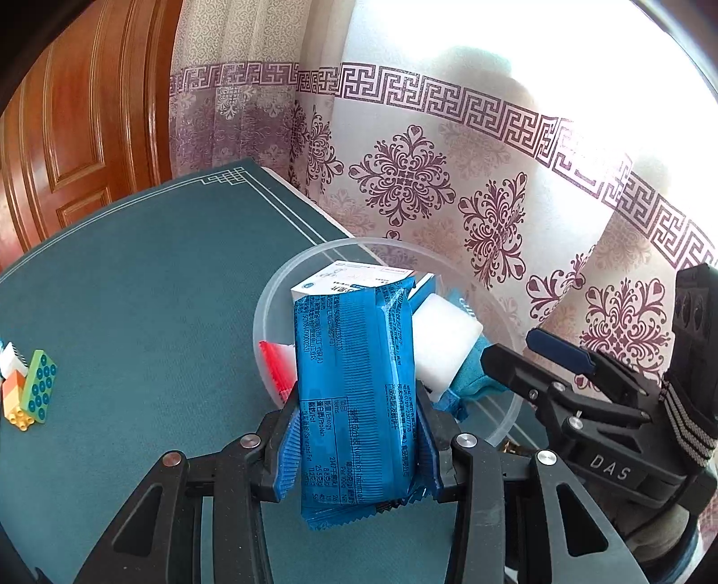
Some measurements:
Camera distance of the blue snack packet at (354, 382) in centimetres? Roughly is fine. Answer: Roughly 10 cm.
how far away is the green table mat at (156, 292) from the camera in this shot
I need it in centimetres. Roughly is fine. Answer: Roughly 22 cm.
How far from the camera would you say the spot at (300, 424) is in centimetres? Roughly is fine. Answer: Roughly 10 cm.
